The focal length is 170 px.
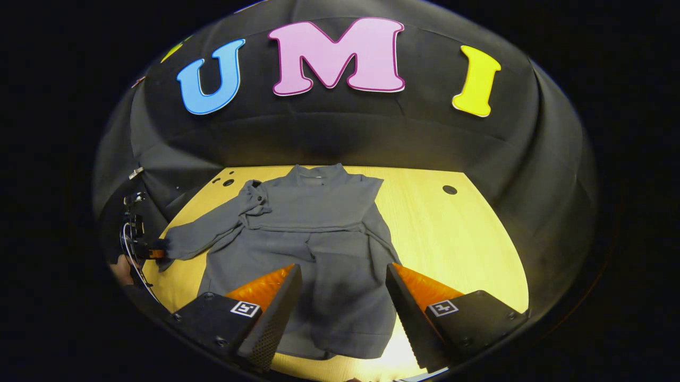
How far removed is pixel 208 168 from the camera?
2.154ft

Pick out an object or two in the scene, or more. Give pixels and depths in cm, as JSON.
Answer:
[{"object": "grey shirt", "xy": [314, 234], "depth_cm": 37.3}, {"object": "worktop", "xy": [457, 239], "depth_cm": 32.9}]

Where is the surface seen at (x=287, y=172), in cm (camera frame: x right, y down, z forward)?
(-20.4, -9.9, 62.1)

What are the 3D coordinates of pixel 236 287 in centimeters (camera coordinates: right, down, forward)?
(-20.7, 20.5, 24.1)

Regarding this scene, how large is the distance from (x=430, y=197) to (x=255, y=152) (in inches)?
25.69

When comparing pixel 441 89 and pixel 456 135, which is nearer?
pixel 441 89

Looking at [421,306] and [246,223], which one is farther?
[246,223]

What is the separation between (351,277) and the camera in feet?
0.856

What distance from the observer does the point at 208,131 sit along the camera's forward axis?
474mm

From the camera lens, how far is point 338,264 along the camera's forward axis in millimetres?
278

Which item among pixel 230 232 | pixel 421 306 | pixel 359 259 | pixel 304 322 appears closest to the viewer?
pixel 421 306

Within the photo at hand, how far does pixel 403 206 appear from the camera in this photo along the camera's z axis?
44.3 cm

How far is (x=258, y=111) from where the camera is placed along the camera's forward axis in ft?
1.399

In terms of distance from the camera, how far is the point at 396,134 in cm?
48.7

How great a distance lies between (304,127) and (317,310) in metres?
0.534

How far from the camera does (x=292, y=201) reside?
0.461 m

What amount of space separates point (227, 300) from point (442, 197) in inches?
22.00

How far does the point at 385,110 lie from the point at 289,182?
394mm
